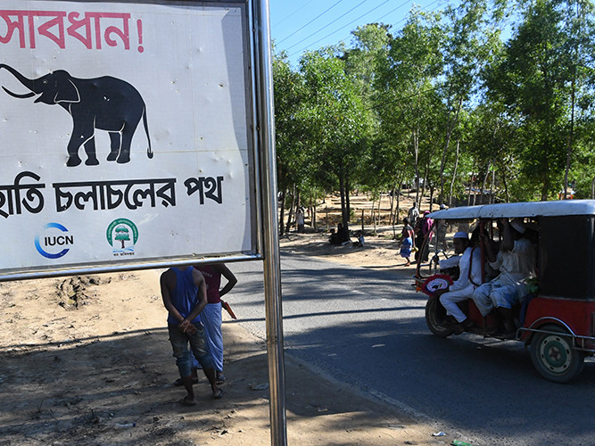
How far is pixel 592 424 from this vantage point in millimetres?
5550

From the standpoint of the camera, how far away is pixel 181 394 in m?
6.66

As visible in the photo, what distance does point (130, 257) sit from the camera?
320cm

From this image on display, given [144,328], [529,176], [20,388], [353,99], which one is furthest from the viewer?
[353,99]

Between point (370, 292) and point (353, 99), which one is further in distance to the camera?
point (353, 99)

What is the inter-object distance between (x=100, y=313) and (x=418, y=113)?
1733 cm

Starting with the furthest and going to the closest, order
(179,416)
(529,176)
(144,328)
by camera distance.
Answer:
(529,176), (144,328), (179,416)

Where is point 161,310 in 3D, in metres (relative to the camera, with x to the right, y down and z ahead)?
(-2.62, 1.70, 11.69)

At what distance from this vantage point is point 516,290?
24.6 feet

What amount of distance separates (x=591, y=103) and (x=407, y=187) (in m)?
43.4

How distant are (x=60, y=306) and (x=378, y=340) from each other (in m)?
6.94

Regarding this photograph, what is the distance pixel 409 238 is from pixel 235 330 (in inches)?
390

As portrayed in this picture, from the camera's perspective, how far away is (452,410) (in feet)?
19.9

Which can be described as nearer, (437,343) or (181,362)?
(181,362)

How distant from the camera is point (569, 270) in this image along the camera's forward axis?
6597 millimetres

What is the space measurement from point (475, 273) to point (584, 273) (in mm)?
1693

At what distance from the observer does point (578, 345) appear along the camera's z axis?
649cm

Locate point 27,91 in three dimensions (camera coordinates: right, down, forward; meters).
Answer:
(-1.37, -0.67, 3.09)

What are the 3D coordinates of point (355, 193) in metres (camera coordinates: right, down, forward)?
(5.60, -2.88, 57.67)

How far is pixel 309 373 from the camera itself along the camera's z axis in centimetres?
752

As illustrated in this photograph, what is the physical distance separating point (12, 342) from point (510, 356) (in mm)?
7304

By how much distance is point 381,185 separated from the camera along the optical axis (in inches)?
1242

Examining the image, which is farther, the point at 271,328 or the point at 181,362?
the point at 181,362
